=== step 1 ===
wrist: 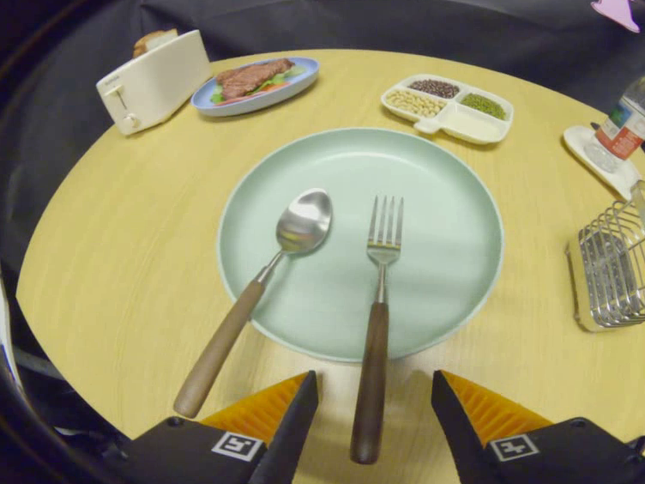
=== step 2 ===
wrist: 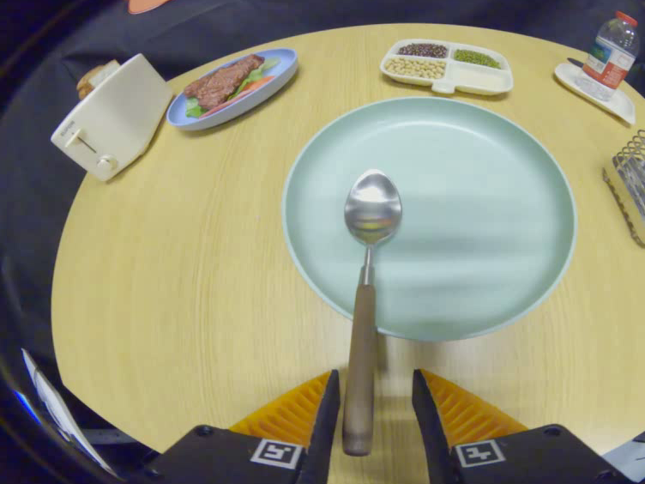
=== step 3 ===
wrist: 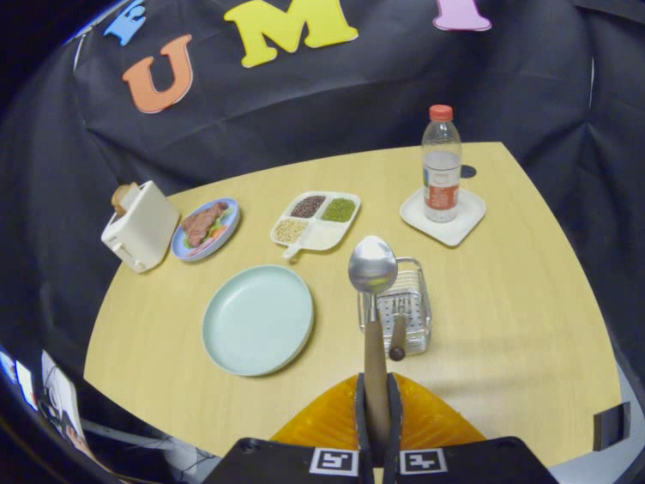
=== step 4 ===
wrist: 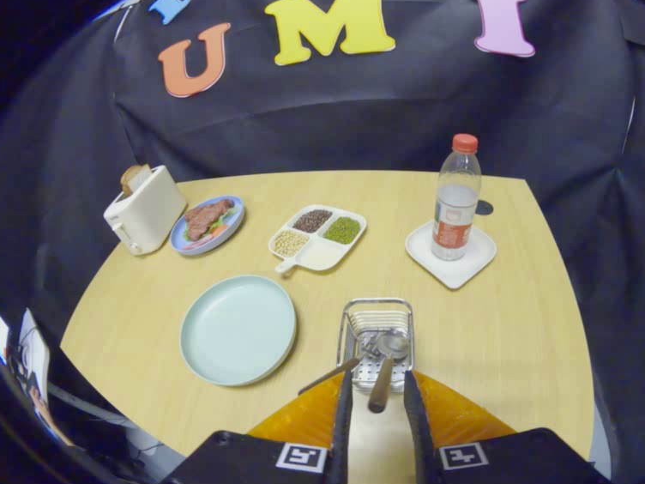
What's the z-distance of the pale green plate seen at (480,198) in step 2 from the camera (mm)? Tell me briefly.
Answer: About 174 millimetres from the camera.
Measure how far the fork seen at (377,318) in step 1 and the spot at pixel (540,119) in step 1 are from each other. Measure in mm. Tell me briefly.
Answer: Best guess: 411 millimetres.
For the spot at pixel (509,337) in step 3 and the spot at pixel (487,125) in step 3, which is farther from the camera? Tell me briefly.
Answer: The spot at pixel (487,125) in step 3, it's more distant.
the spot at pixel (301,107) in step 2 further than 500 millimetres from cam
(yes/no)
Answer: no
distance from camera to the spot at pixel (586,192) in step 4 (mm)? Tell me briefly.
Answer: It's 537 millimetres away.
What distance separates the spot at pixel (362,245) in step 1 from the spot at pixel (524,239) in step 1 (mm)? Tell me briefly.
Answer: Looks like 138 millimetres.
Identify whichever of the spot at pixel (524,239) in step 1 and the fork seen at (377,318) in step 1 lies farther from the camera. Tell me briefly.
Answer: The more distant is the spot at pixel (524,239) in step 1.
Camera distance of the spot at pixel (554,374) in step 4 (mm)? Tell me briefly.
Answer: 215 millimetres.
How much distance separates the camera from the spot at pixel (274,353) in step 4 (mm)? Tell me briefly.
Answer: That's 351 millimetres.
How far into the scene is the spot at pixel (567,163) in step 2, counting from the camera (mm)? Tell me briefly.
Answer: Roughly 169 millimetres.
